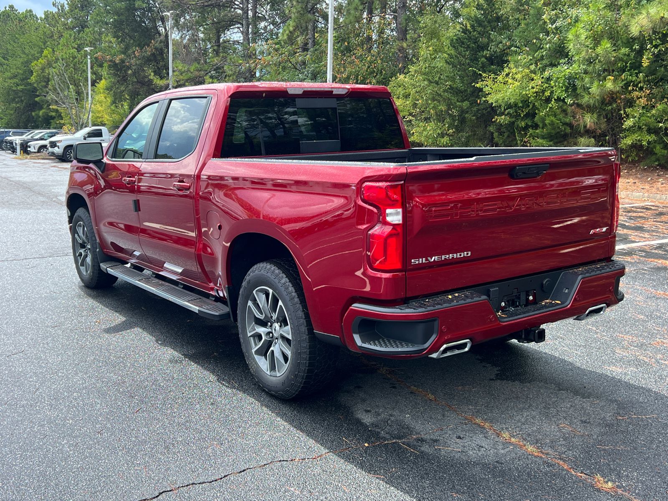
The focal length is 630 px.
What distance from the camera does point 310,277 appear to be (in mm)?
3557

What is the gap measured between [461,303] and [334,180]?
0.92 meters

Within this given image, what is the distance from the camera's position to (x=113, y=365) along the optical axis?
462 cm

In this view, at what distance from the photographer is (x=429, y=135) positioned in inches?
1053

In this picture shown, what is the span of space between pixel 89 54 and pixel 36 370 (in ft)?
174

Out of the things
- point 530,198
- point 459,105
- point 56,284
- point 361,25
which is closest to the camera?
point 530,198

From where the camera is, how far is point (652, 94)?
18.6 m

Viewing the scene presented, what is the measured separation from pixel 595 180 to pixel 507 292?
0.95m

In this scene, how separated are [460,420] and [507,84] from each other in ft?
68.3

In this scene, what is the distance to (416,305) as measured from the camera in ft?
10.5

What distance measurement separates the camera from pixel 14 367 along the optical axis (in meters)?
4.55

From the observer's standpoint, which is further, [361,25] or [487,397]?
[361,25]

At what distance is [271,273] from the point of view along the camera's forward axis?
12.7 feet

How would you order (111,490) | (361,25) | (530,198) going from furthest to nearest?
(361,25), (530,198), (111,490)

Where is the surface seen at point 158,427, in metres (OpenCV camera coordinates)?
(-1.01, 1.02, 3.64)

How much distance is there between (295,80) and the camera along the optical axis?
3731cm

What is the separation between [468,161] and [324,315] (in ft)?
3.73

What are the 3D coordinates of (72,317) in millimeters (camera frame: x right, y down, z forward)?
(-2395, 615, 5789)

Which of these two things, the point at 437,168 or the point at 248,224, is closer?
the point at 437,168

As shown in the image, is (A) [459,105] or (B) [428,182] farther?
(A) [459,105]

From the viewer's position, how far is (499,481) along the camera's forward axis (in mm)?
3043

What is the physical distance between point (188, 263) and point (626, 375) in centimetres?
328

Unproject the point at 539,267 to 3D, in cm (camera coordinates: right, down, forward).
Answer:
(121, 10, 371)
